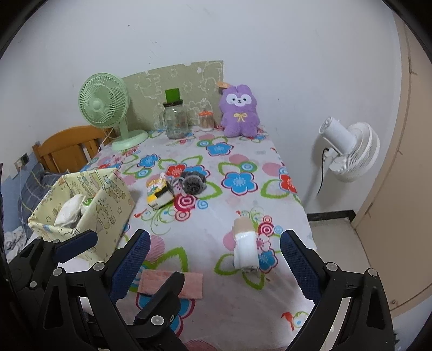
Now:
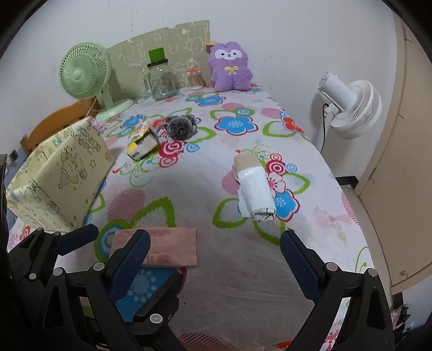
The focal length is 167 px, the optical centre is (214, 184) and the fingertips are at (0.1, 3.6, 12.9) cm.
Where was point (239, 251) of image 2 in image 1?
[230, 291]
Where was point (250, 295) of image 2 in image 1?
[235, 319]
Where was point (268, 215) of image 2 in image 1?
[252, 269]
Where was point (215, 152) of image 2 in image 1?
[220, 211]
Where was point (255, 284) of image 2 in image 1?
[239, 313]
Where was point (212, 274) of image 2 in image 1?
[212, 305]
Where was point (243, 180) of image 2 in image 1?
[239, 241]
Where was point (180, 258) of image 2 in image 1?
[191, 293]
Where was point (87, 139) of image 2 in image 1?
[115, 190]
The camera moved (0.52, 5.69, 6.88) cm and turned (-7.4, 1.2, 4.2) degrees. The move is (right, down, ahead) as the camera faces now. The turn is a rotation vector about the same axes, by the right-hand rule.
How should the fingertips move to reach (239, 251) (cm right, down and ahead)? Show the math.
In image 1: (230, 291)
Lens distortion: too large to triangulate
Depth by eye ≈ 13.9 cm
Right of the camera ≈ 2.2 cm
Down from the camera ≈ 5.9 cm
From the fingertips = (right, down, depth) − fingertips = (2.2, 5.9, 13.9) − (0.1, 3.6, 12.9) = (2.1, 2.3, 1.0) cm
Between the fingers? no
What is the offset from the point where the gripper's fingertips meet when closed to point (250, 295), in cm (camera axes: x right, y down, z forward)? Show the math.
In image 1: (235, 319)
Lens distortion: too large to triangulate
Depth by eye ≈ 11.0 cm
Right of the camera ≈ 2.9 cm
Down from the camera ≈ 8.9 cm
From the fingertips = (right, down, depth) − fingertips = (2.9, 8.9, 11.0) − (0.1, 3.6, 12.9) = (2.8, 5.3, -1.9) cm
Between the fingers? no
